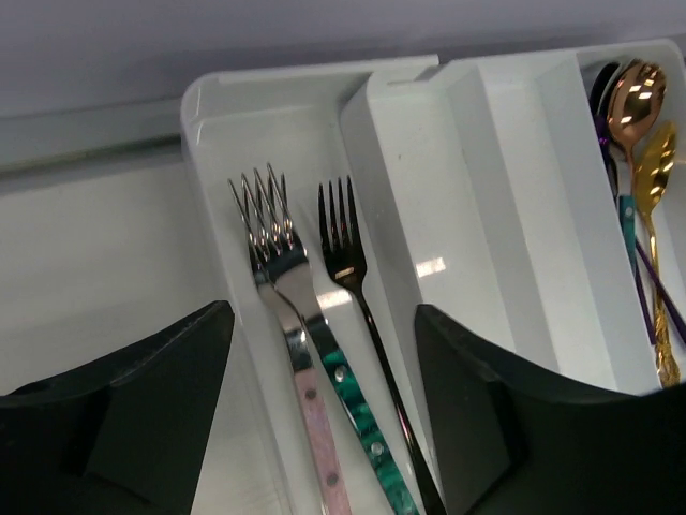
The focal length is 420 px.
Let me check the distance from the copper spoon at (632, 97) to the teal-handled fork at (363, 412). 0.283 metres
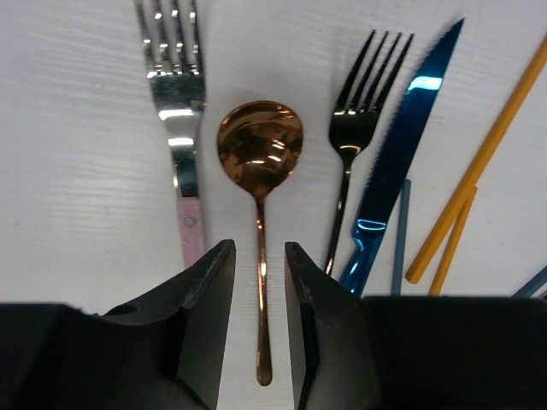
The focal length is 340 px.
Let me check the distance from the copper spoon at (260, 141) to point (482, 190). 0.138 metres
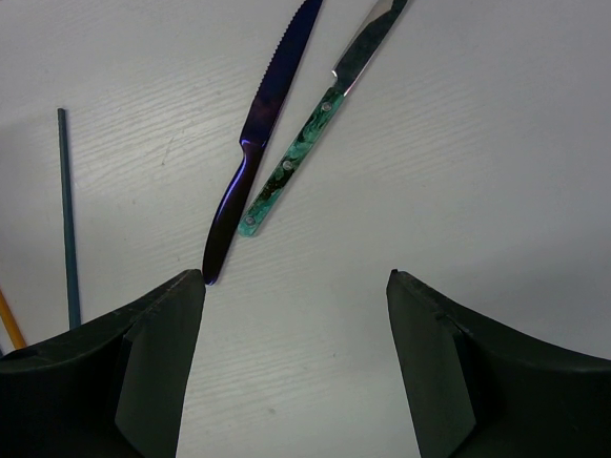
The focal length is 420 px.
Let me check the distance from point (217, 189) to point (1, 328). 0.210 metres
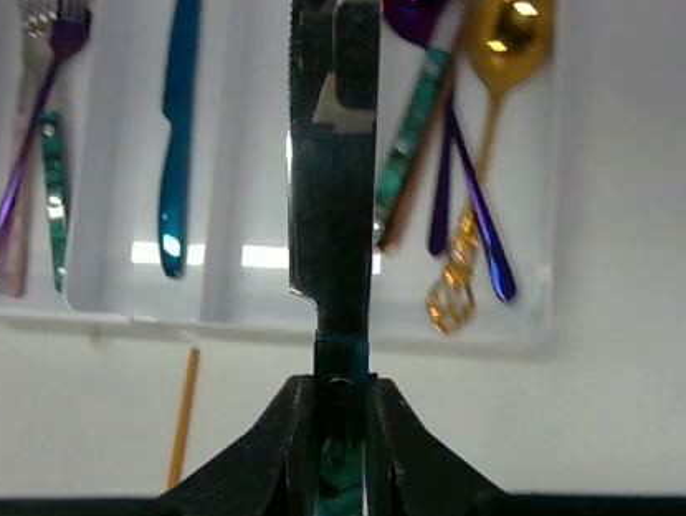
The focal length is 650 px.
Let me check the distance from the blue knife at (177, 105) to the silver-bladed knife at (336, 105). 0.316 metres
